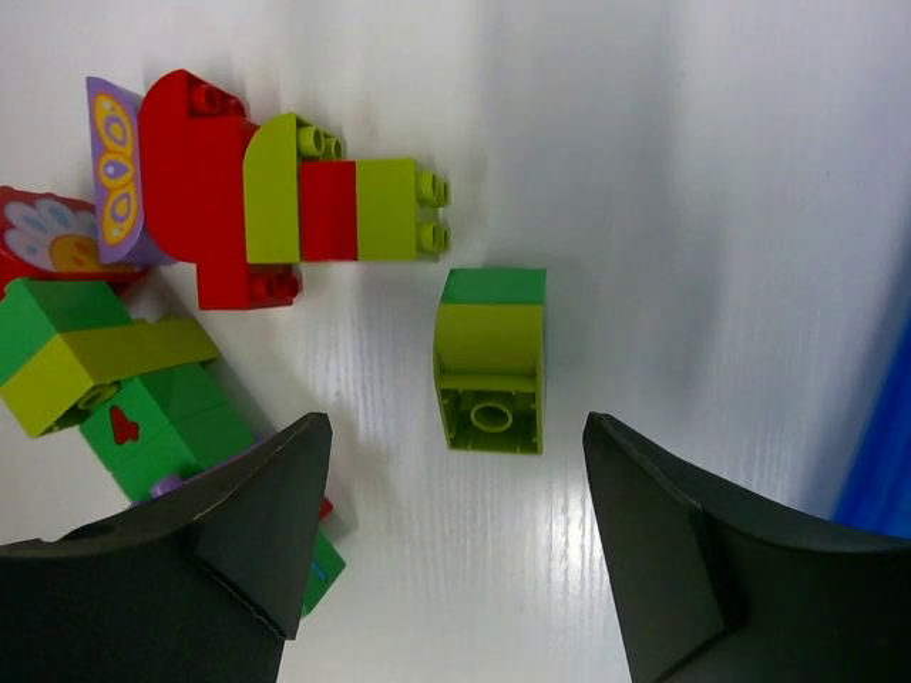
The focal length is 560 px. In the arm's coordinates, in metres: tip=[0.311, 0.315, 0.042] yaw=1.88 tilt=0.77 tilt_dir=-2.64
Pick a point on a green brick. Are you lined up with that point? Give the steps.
Green brick: at (470, 285)
Spot straight below the gripper: (471, 408)
Gap right in the image ≈ -0.001 m
Gap up in the image ≈ 0.038 m
Image right, in the arm's axes = (cos(yaw), sin(yaw)) = (cos(1.88), sin(1.88)) = (-0.304, 0.953)
Image up, in the arm's axes = (-sin(yaw), cos(yaw)) = (-0.953, -0.304)
Move = gap right × image right + gap up × image up = -0.001 × (-0.304, 0.953) + 0.038 × (-0.953, -0.304) = (-0.036, -0.013) m
Goal = tip + move = (0.311, 0.315) + (-0.036, -0.013) = (0.275, 0.302) m
Length of the move = √((-0.036)² + (-0.013)²) = 0.038 m
Lined up (within 0.02 m)? 0.038 ≥ 0.02, so no
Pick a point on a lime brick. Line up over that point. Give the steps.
Lime brick: at (400, 195)
Spot straight below the gripper: (471, 408)
Gap right in the image ≈ -0.021 m
Gap up in the image ≈ 0.066 m
Image right, in the arm's axes = (cos(yaw), sin(yaw)) = (cos(1.88), sin(1.88)) = (-0.304, 0.953)
Image up, in the arm's axes = (-sin(yaw), cos(yaw)) = (-0.953, -0.304)
Move = gap right × image right + gap up × image up = -0.021 × (-0.304, 0.953) + 0.066 × (-0.953, -0.304) = (-0.057, -0.040) m
Goal = tip + move = (0.311, 0.315) + (-0.057, -0.040) = (0.254, 0.275) m
Length of the move = √((-0.057)² + (-0.040)²) = 0.070 m
Lined up before moving (within 0.02 m)? 0.070 ≥ 0.02, so no
